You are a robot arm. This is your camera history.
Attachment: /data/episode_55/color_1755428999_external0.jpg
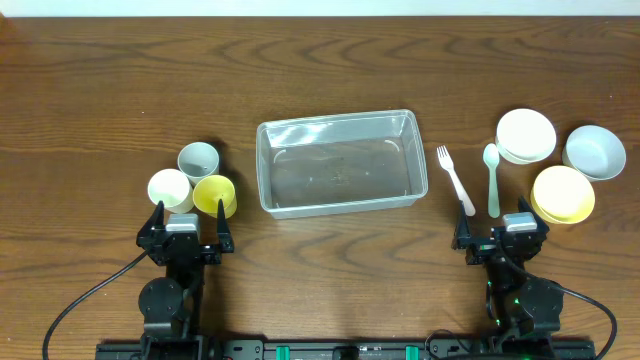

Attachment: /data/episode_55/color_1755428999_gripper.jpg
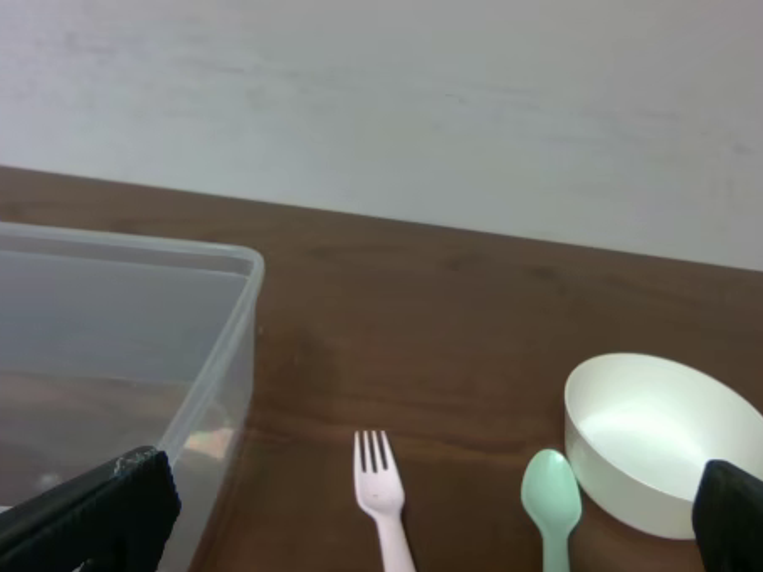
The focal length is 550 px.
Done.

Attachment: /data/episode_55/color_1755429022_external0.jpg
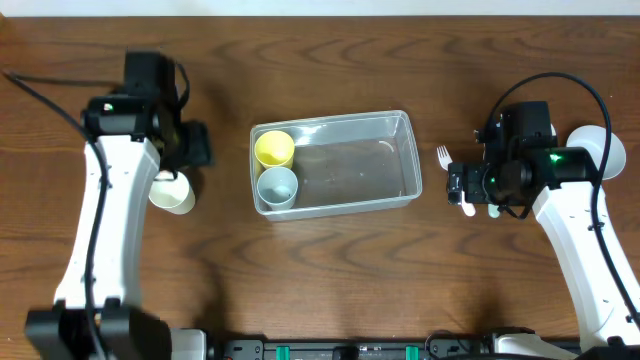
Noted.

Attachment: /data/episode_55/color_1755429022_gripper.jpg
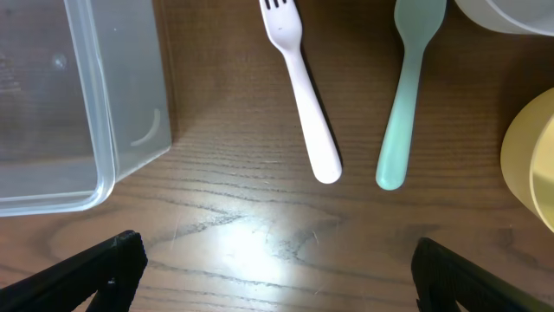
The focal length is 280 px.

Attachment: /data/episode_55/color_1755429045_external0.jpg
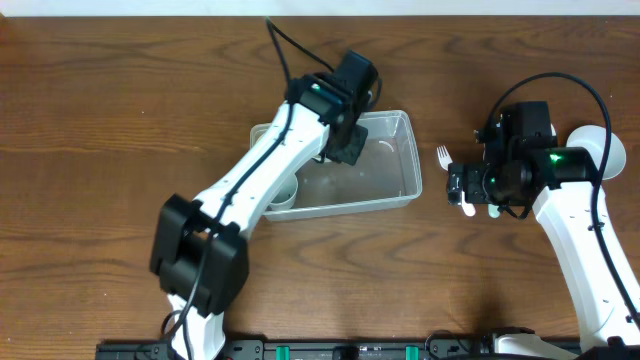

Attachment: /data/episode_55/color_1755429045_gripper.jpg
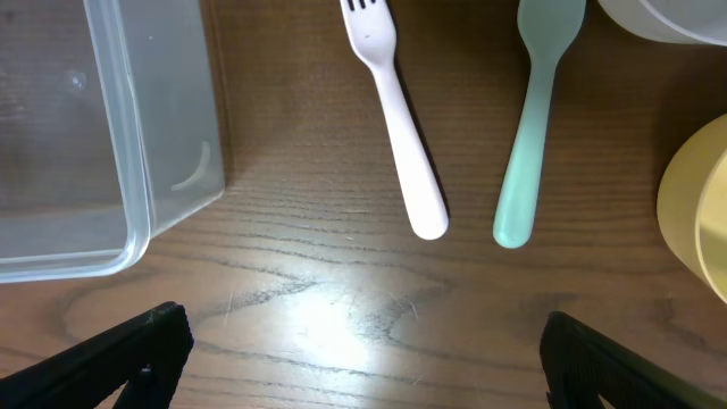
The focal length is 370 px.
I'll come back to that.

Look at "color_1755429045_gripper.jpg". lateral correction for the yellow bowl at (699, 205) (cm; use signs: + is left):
-15.8
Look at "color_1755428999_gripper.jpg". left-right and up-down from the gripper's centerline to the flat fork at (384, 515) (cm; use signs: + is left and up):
[2.3, -14.8]
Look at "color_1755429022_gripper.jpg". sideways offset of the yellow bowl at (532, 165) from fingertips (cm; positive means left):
-15.8
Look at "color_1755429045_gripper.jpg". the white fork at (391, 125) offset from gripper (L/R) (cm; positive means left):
-1.7
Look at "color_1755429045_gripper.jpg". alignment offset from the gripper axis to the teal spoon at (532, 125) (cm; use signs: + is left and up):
[-9.5, 2.6]
